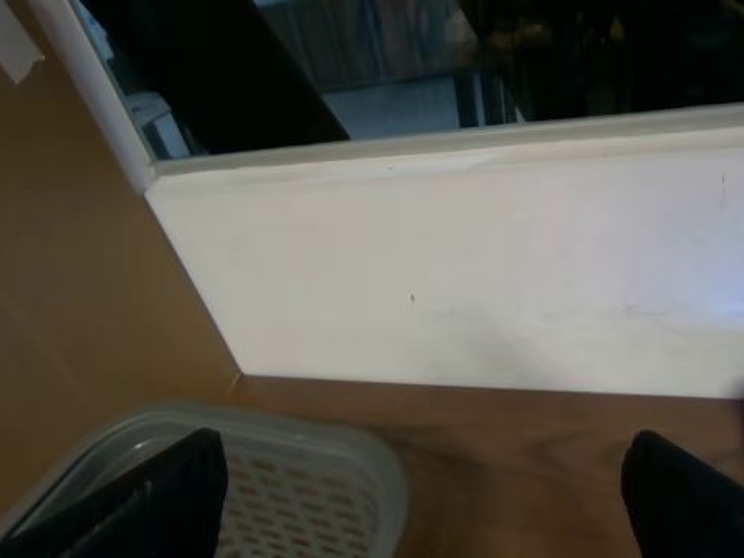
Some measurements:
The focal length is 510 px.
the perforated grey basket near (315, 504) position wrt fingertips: 9.0 cm to the left / 28.8 cm down / 22.9 cm forward
